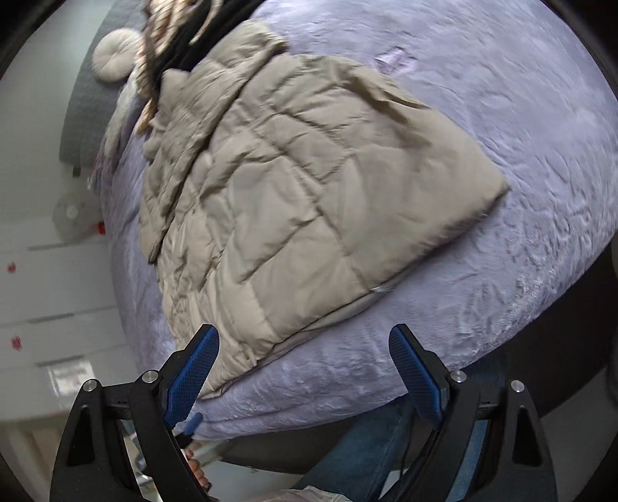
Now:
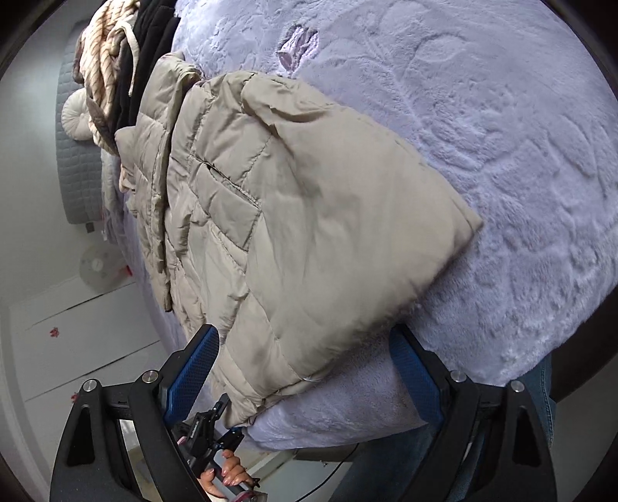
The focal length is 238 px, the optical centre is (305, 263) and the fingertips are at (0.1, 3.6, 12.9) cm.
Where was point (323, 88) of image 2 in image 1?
[416, 95]
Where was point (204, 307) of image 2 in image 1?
[220, 248]
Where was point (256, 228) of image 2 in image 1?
[344, 166]
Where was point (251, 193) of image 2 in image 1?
[345, 141]
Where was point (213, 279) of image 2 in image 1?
[268, 206]
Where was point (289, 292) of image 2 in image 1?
[380, 209]
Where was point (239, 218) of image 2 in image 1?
[326, 156]
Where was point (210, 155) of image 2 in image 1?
[296, 108]
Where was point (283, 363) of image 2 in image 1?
[347, 278]
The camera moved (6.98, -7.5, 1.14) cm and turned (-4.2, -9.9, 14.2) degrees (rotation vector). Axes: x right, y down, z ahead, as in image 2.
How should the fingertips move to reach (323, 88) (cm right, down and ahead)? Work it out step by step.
Same point in image 1: (416, 95)
Lens distortion: too large to triangulate
Depth by eye ≈ 12.1 cm
Right of the camera ≈ 1.2 cm
Down from the camera ≈ -11.1 cm
From the fingertips = (right, down, depth) - fingertips = (1.2, -11.1, 12.1) - (0.1, 3.6, 12.9) = (1.1, -14.7, -0.8) cm
Between the fingers? no
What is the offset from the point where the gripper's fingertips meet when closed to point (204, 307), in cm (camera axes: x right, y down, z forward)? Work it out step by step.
Same point in image 1: (220, 248)
Lens distortion: small
With the camera's turn undone = (220, 248) rotated by (4.2, 9.9, -14.2) degrees = (260, 247)
Disparity in y = 247 - 307 = -60 px
Pixels from centre = 247 - 263 = -16 px
Depth = (focal length × move down - pixels from centre × move ahead) / disparity = (238 × (-7.5) - (-16) × 1.14) / (-60) = (-1785 - (-18.24)) / (-60) = -1766.76 / (-60) = 29.4 cm
Right of the camera ≈ -13.5 cm
Down from the camera ≈ 6.0 cm
From the fingertips = (right, down, depth) - fingertips = (-13.5, 6.0, 29.4) - (0.1, 3.6, 12.9) = (-13.6, 2.4, 16.5) cm
Between the fingers? no
